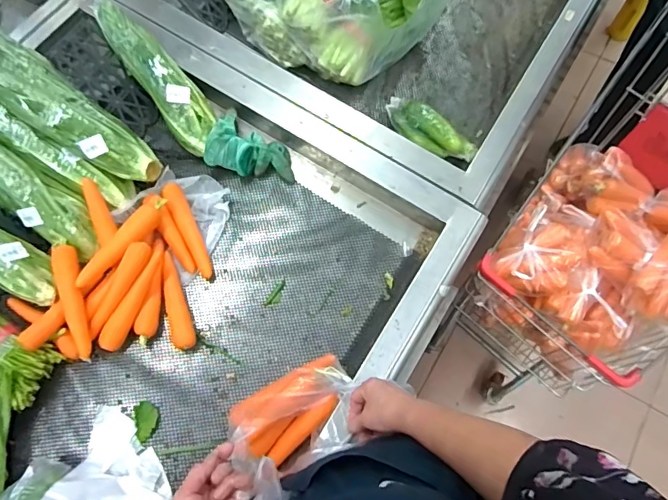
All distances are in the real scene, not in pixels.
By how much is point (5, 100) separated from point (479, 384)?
1.450 meters

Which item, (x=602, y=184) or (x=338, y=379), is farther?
(x=602, y=184)

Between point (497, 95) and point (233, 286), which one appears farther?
point (497, 95)

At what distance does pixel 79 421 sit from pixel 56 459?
0.195 ft

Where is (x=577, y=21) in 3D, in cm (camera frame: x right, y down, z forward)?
(52.9, -49.7, 103.6)

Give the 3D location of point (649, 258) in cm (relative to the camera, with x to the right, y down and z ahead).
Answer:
(56.5, 1.5, 85.3)

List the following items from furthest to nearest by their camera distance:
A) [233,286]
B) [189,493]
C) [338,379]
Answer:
[233,286] → [338,379] → [189,493]

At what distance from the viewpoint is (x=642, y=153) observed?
1152 mm

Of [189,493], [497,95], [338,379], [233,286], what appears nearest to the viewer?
[189,493]

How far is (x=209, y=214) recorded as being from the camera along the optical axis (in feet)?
2.892

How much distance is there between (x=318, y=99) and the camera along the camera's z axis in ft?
3.023

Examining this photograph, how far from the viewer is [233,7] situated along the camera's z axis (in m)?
1.045

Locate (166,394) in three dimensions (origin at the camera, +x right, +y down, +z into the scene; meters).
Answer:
(-0.275, 0.236, 0.779)

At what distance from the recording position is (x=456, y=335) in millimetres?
1600

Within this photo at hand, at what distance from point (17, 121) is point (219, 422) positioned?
0.601 m

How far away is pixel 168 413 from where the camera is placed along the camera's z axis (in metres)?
0.770

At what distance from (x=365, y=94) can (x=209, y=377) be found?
63.9 centimetres

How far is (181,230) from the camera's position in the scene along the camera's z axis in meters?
0.845

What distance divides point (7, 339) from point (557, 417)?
58.73 inches

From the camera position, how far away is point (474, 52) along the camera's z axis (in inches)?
42.07

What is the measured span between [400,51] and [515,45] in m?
0.310

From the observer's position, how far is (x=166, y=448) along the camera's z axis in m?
0.753

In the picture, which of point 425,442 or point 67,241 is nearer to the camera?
point 425,442
